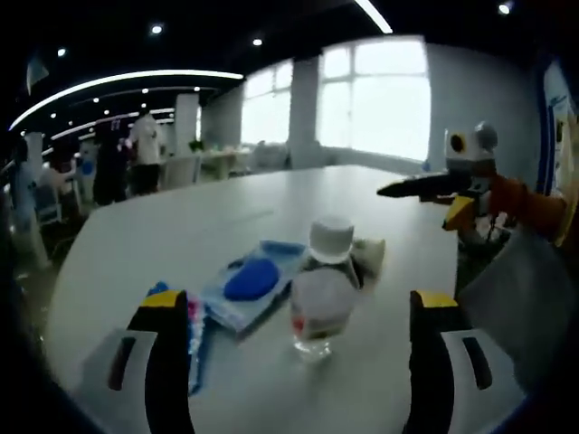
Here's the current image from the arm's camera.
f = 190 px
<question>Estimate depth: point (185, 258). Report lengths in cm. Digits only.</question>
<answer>35.7</answer>
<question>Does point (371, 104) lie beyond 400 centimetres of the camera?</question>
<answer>Nope.</answer>
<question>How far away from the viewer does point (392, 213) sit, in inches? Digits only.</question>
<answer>26.0</answer>
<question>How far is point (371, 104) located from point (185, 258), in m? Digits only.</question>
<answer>2.637</answer>
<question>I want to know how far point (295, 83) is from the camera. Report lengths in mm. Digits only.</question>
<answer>2833</answer>
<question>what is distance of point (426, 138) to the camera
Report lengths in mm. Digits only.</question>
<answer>1754</answer>
